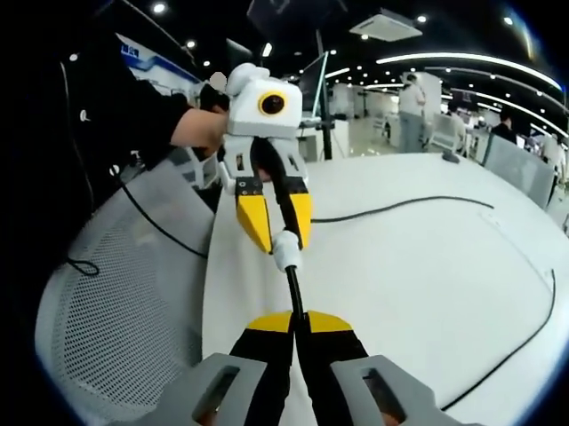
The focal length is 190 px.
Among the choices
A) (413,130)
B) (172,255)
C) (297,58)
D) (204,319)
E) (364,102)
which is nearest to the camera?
(204,319)

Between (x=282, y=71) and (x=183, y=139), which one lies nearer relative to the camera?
(x=183, y=139)

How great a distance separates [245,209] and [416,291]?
223 mm

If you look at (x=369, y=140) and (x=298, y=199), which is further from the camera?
(x=369, y=140)

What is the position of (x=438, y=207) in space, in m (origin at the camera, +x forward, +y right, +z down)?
(0.332, 0.335, -0.030)

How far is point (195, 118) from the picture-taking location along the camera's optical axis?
251 millimetres

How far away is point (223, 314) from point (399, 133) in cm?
379.2

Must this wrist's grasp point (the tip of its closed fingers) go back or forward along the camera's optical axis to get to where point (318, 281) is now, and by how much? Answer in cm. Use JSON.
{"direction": "forward", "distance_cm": 10.4}

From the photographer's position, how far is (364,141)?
12.315ft

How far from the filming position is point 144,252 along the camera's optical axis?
0.196 m

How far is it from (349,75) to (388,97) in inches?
49.10

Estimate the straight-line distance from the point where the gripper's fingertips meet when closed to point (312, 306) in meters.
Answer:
0.087

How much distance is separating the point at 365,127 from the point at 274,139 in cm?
509.9

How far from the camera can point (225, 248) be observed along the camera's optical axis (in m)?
0.304

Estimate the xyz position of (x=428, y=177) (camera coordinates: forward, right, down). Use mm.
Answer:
(468, 434, -137)

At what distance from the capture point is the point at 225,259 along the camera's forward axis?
28.2 cm

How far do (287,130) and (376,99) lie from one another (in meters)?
5.729

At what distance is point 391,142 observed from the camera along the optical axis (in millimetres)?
3363

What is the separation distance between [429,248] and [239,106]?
0.327 meters

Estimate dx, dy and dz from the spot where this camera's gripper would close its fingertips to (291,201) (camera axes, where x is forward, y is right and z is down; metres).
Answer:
(0.039, -0.004, -0.079)

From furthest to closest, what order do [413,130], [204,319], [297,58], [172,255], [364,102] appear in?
[364,102]
[297,58]
[413,130]
[172,255]
[204,319]

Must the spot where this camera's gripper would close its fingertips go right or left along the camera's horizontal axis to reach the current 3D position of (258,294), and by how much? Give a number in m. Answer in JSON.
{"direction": "left", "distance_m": 0.046}

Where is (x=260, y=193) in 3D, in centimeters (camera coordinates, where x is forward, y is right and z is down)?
(15.6, -2.5, -2.3)

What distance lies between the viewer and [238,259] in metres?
0.278

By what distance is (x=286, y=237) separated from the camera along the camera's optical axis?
0.143m

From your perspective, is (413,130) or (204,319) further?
(413,130)

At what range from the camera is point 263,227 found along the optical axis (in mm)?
143
